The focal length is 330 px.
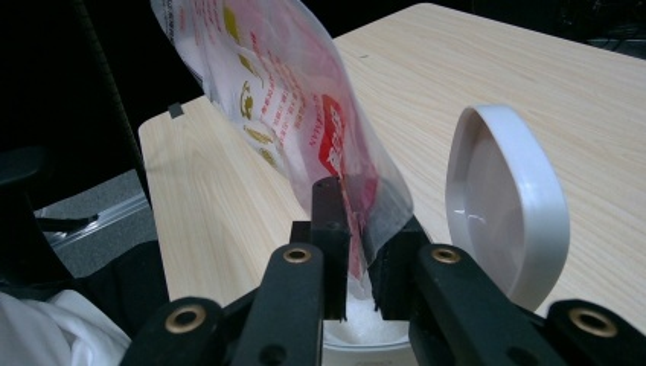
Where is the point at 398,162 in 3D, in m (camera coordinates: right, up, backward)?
(0.083, 0.022, -0.363)

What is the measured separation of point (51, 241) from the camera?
4.176 feet

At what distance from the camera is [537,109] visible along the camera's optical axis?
377 millimetres

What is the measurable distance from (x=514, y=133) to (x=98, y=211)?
5.185ft

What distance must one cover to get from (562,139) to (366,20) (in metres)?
1.301

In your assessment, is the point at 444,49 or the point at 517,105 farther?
the point at 444,49

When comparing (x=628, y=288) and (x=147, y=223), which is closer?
(x=628, y=288)

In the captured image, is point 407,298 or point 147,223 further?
point 147,223

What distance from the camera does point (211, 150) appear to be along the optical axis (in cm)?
44.9

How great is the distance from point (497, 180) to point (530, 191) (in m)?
0.042

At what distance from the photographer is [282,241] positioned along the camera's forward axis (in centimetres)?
31.9

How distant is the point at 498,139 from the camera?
105mm

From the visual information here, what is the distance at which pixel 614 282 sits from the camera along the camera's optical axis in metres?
0.235

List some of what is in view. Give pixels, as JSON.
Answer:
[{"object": "small grey flip-lid plastic container", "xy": [366, 336]}]

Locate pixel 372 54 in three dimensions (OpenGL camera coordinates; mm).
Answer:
(82, 212, -547)

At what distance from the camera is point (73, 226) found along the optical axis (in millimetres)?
1272

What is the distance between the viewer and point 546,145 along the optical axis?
33.7cm
